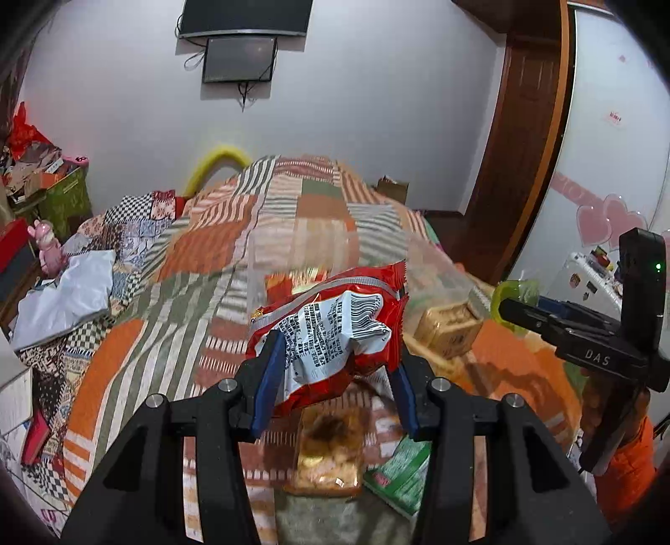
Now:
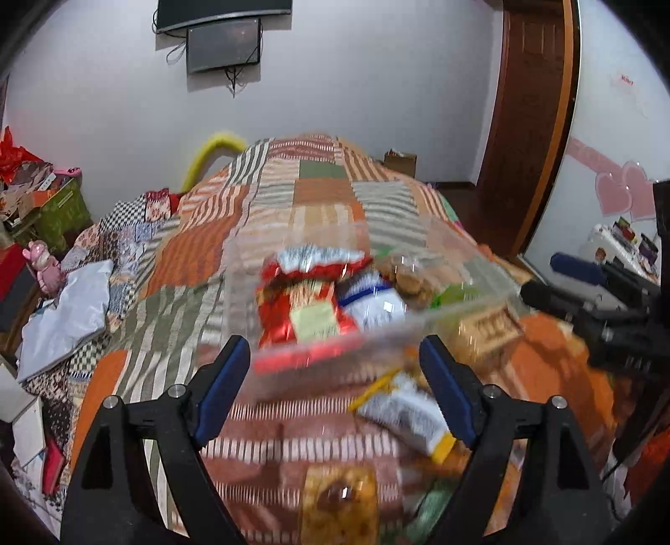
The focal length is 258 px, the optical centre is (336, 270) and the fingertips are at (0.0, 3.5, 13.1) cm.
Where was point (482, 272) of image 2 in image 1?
[453, 282]
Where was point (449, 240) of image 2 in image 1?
[427, 256]
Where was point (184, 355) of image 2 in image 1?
[200, 325]
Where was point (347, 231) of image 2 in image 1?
[341, 241]
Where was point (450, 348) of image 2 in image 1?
[417, 333]
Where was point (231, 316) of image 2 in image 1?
[243, 299]
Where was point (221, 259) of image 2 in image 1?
[233, 253]
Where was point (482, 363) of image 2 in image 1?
[445, 345]
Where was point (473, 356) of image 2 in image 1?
[436, 336]
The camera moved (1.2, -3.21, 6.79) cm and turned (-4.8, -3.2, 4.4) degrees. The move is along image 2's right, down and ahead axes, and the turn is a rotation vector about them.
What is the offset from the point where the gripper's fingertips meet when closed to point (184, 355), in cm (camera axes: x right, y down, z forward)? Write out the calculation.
Same point in image 1: (200, 325)
Lens distortion: too large to triangulate
Estimated depth: about 22.1 cm
Right of the camera: about -15.5 cm
Down from the camera: about 8.7 cm
Offset = (right, down, depth) - fingertips = (-15.5, 8.7, 22.1) - (0.0, 3.5, 13.1) = (-15.5, 5.2, 9.0) cm
Would closing now pinch that exact spot? no
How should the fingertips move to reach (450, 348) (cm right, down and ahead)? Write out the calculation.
Same point in image 1: (417, 333)
Lens distortion: too large to triangulate
Estimated depth: about 20.2 cm
Right of the camera: about 10.0 cm
Down from the camera: about 6.8 cm
Offset = (right, down, depth) - fingertips = (10.0, 6.8, 20.2) - (0.0, 3.5, 13.1) = (10.0, 3.3, 7.1) cm
Would closing now pinch that exact spot? no
